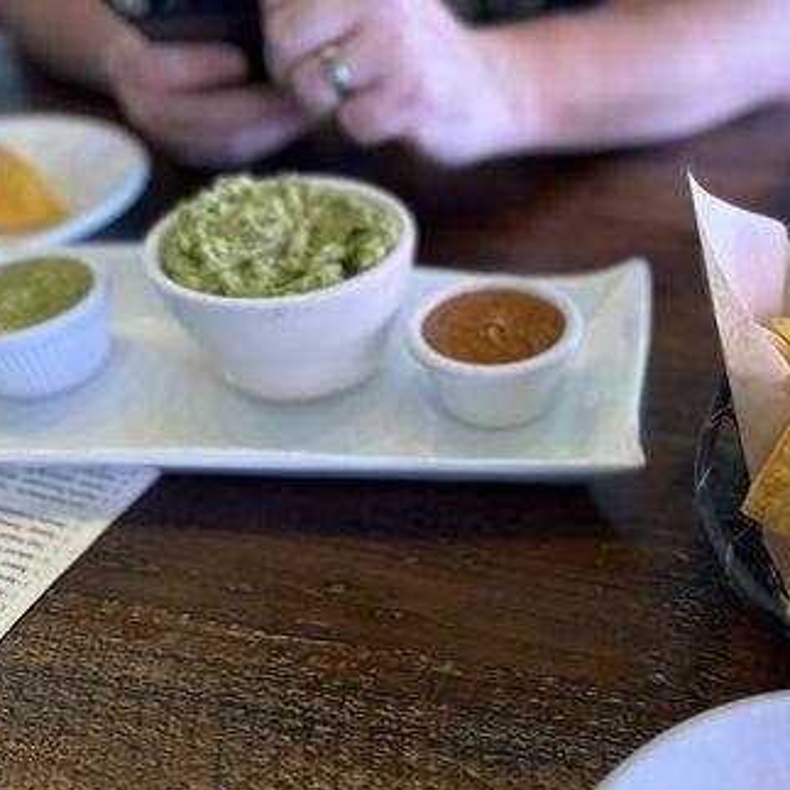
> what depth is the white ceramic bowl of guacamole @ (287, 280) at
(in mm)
698 millimeters
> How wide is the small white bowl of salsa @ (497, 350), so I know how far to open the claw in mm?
69 millimeters
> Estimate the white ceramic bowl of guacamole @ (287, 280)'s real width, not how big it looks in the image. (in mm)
107 millimeters
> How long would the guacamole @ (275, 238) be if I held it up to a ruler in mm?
98 millimeters
